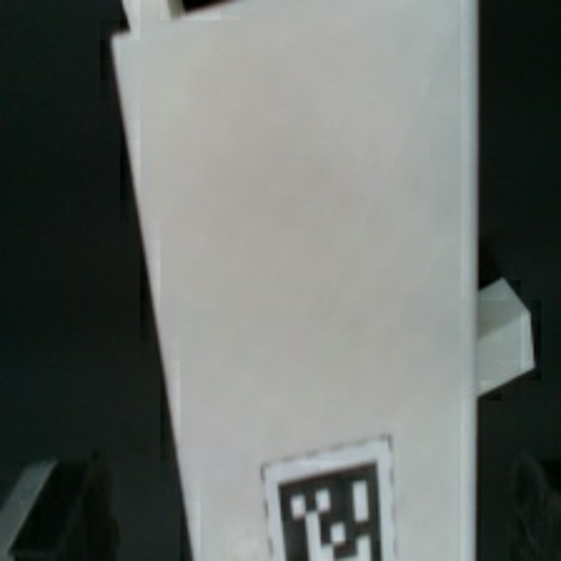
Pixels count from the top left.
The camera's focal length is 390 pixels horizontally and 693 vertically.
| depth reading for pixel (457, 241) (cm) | 7 |
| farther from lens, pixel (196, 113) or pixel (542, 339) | pixel (542, 339) |
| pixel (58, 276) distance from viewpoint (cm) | 25 |
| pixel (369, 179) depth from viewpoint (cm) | 7 |
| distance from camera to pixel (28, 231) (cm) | 25 |
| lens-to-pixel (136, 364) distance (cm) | 26 |
